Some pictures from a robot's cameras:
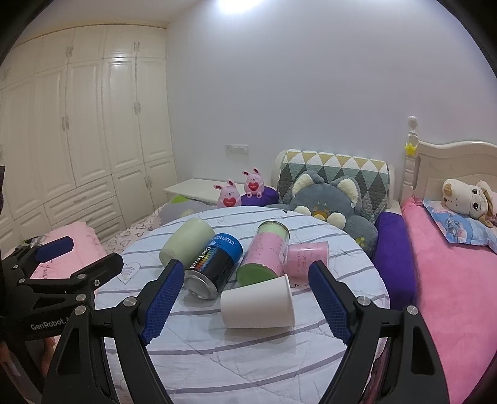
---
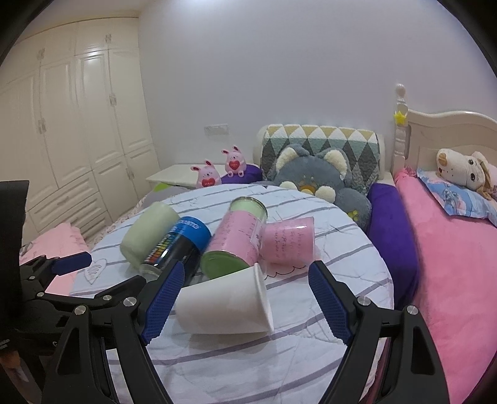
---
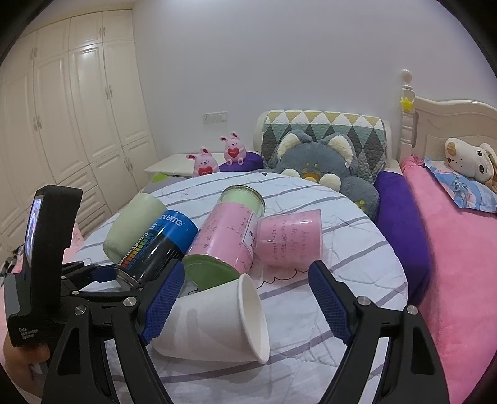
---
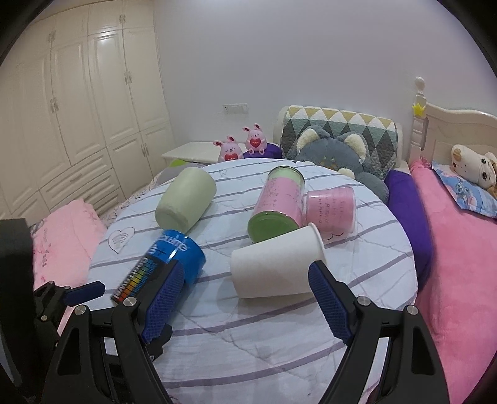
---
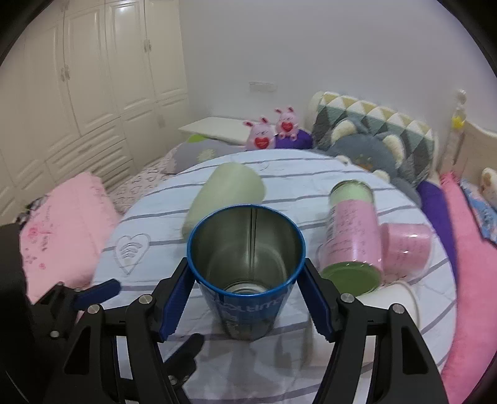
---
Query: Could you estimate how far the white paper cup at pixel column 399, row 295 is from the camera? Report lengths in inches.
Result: 4.1
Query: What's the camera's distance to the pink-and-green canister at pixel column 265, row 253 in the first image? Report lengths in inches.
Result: 11.3
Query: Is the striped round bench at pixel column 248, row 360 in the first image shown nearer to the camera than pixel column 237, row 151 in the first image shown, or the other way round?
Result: striped round bench at pixel column 248, row 360 in the first image shown
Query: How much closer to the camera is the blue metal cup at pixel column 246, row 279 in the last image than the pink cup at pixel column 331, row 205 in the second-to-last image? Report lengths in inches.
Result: 3.3
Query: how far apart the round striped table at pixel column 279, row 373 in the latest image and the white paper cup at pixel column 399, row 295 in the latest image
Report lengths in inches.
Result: 4.8
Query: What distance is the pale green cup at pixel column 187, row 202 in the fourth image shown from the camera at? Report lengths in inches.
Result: 11.1
